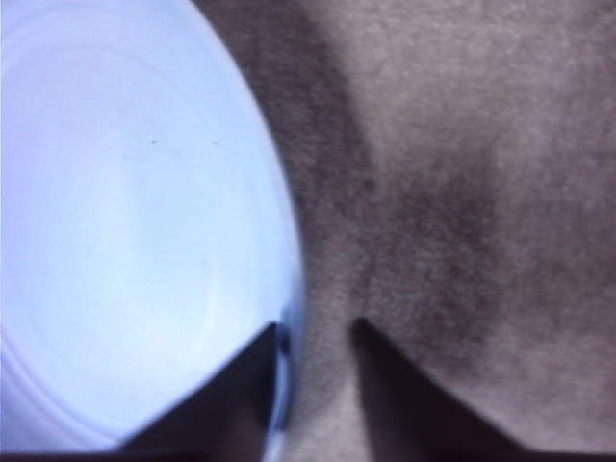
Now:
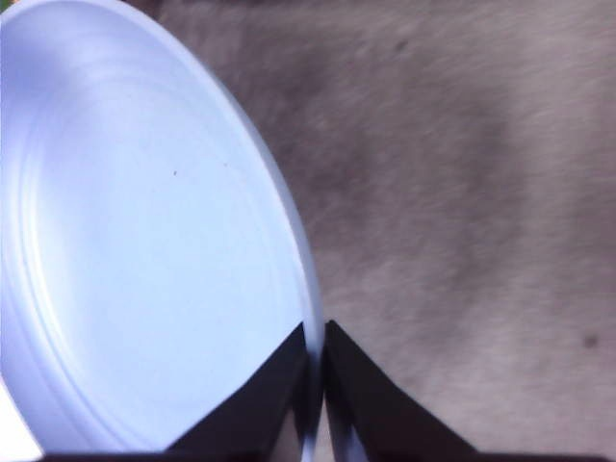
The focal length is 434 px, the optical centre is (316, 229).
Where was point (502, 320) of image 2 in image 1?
[508, 419]
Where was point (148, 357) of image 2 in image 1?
out of view
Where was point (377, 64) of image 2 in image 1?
out of view
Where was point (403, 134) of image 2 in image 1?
[331, 64]
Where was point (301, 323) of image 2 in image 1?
on the gripper
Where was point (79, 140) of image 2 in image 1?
out of view
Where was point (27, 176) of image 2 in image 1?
out of view
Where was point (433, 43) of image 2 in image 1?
out of view
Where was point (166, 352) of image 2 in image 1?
out of view
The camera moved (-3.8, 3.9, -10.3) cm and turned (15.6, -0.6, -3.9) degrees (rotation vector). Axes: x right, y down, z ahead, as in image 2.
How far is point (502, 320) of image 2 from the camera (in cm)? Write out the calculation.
In image 1: (508, 419)
Lens distortion: small
Corrected for the turn = (508, 419) rotated by (-15.6, 0.6, 3.9) degrees = (530, 602)
Parallax in y = 602 − 320 = 282 px
Pixels from centre = 602 − 229 = 373 px
Depth = (focal length × move down − pixels from centre × move ahead) / parallax = (434 × 3.9 − 373 × (-10.3)) / 282 = (1692.6 − (-3841.9)) / 282 = 5534.5 / 282 = 19.6 cm
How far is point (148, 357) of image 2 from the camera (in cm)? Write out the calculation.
In image 1: out of view, so can't triangulate
Estimated depth ≈ 18.2 cm
